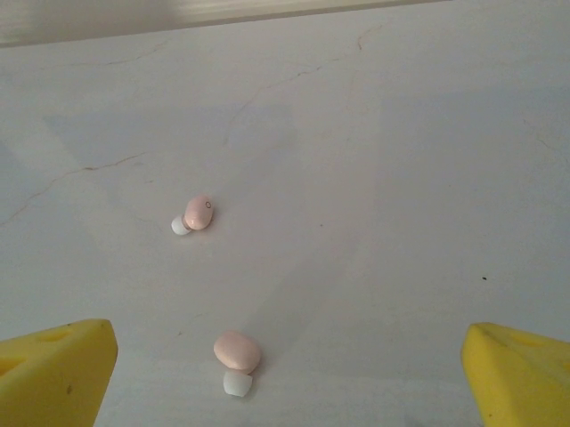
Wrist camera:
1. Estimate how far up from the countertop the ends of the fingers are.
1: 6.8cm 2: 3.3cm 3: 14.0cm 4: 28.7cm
1
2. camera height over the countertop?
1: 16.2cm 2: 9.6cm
1
